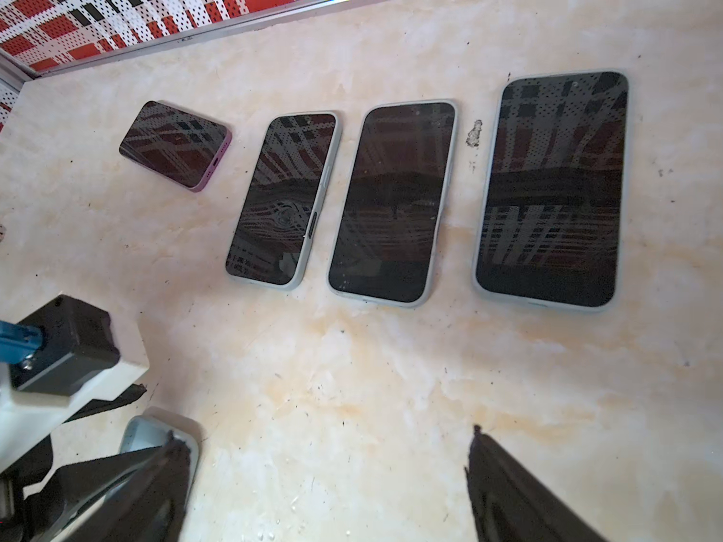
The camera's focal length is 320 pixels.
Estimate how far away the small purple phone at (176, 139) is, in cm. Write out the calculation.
True span: about 7.2 cm
Edges: (159, 173), (191, 112)
Span in pixels = sqrt((191 - 159)^2 + (173 - 112)^2) = 69 px
Distance = focal length * true span / span in pixels = 320 * 7.2 / 69 = 33.4 cm
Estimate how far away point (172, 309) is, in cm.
29.3
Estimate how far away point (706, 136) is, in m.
0.18
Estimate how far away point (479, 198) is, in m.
0.22
